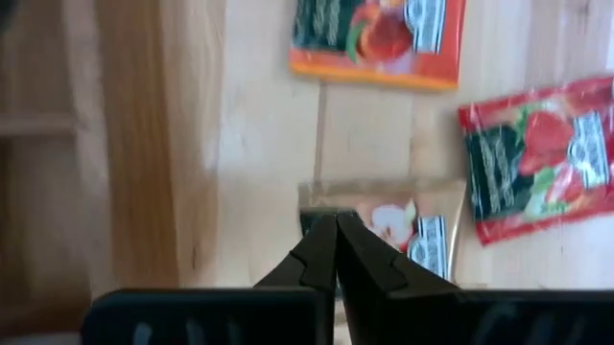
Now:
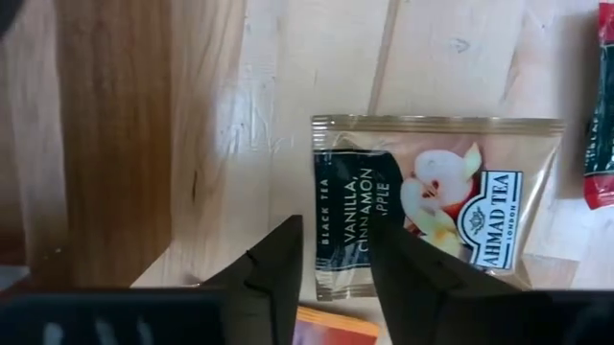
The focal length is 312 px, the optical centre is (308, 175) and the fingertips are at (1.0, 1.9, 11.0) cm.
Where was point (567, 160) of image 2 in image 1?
[463, 212]
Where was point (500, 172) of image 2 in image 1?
[429, 217]
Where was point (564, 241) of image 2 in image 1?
[473, 269]
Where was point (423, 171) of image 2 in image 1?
[378, 221]
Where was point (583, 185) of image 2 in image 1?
[476, 230]
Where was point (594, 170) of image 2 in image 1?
[481, 216]
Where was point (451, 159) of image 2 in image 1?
[396, 211]
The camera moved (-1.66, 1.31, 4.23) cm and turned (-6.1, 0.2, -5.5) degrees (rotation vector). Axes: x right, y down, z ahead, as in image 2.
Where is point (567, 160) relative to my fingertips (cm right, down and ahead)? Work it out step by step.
Same point in image 1: (463, 212)
Lens distortion: small
Corrected for the turn = (463, 212) rotated by (6.1, -0.2, 5.5) degrees = (458, 193)
Disparity in x = 458 - 567 = -109 px
Pixels from centre = 458 - 308 = 150 px
Depth = (focal length * move right - pixels from centre * move ahead) / disparity = (312 * (-1.66) - 150 * 4.23) / (-109) = (-517.92 - 634.5) / (-109) = -1152.42 / (-109) = 10.6 cm
Right of the camera = (x - centre x) * depth / focal length = (567 - 308) * 10.6 / 312 = 8.8 cm
Down from the camera = (y - centre y) * depth / focal length = (160 - 175) * 10.6 / 312 = -0.5 cm
Offset = (right, down, depth) - fingertips = (8.8, -0.5, 10.6) - (1.0, 1.9, 11.0) = (7.8, -2.4, -0.4) cm
Between the fingers? no
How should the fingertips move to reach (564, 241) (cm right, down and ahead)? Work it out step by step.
Same point in image 1: (473, 269)
Lens distortion: small
Corrected for the turn = (473, 269) rotated by (6.1, -0.2, 5.5) degrees = (459, 248)
Disparity in x = 459 - 564 = -105 px
Pixels from centre = 459 - 308 = 151 px
Depth = (focal length * move right - pixels from centre * move ahead) / disparity = (312 * (-1.66) - 151 * 4.23) / (-105) = (-517.92 - 638.73) / (-105) = -1156.65 / (-105) = 11.0 cm
Right of the camera = (x - centre x) * depth / focal length = (564 - 308) * 11.0 / 312 = 9.0 cm
Down from the camera = (y - centre y) * depth / focal length = (241 - 175) * 11.0 / 312 = 2.3 cm
Offset = (right, down, depth) - fingertips = (9.0, 2.3, 11.0) - (1.0, 1.9, 11.0) = (8.0, 0.4, 0.0) cm
Between the fingers? no
